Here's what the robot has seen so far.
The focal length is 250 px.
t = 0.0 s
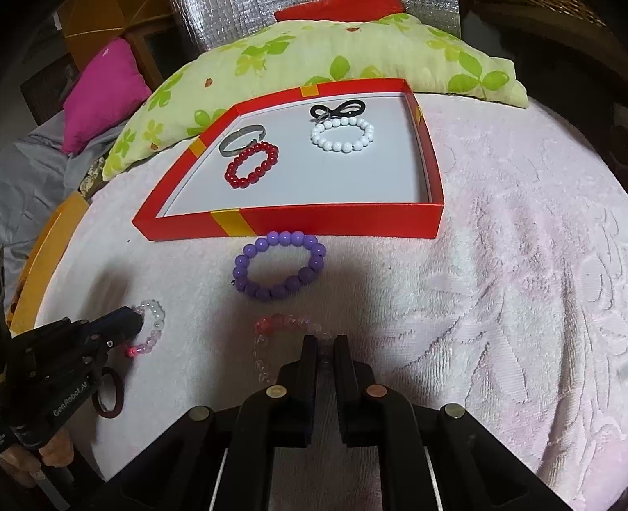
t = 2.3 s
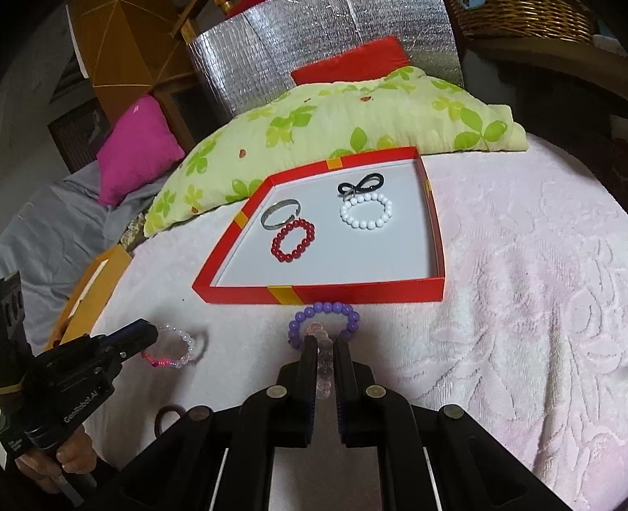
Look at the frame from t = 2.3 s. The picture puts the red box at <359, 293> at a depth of 20.1cm.
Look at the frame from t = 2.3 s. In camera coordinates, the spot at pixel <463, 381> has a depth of 13.4cm.
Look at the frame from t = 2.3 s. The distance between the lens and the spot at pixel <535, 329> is 13.5cm.
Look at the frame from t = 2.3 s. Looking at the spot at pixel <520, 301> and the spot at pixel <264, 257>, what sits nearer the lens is the spot at pixel <520, 301>.
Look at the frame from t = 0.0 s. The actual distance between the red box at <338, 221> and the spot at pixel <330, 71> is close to 29.5cm.
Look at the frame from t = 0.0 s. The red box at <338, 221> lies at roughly 15.3cm from the camera.
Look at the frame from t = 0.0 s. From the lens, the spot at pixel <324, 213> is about 14.9cm away.
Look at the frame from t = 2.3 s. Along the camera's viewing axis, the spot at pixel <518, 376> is 11.8cm out.
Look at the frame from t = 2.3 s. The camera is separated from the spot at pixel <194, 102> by 87.1cm.
